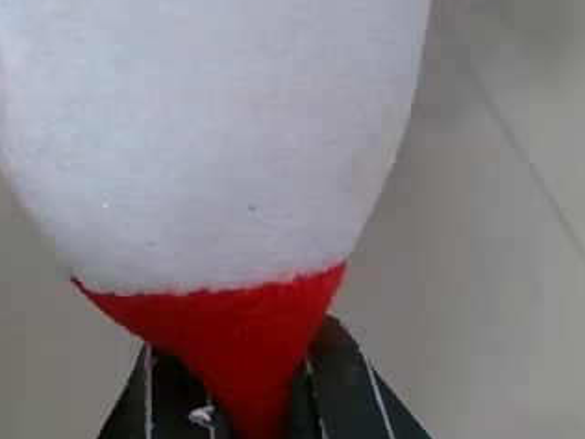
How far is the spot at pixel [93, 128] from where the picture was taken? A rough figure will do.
About 2 in

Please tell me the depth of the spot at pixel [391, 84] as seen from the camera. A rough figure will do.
About 3 in

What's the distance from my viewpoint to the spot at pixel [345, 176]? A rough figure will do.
About 3 in

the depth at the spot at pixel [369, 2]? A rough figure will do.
About 3 in

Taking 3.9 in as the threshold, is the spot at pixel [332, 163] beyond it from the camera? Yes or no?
No

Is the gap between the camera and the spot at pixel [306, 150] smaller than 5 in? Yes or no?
Yes

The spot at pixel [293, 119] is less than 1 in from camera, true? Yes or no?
No

